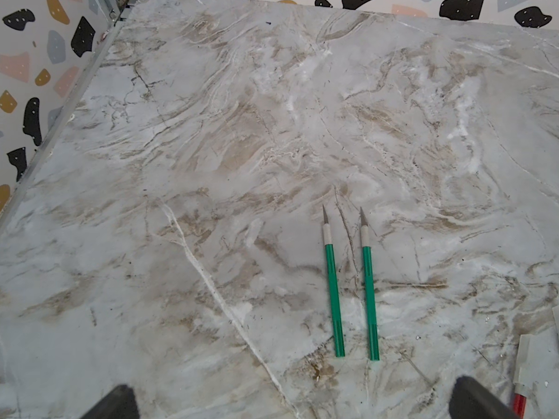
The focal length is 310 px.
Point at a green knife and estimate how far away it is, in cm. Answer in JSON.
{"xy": [326, 228], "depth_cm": 30.9}
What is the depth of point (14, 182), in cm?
39.3
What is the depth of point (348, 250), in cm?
30.3
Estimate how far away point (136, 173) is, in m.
0.34
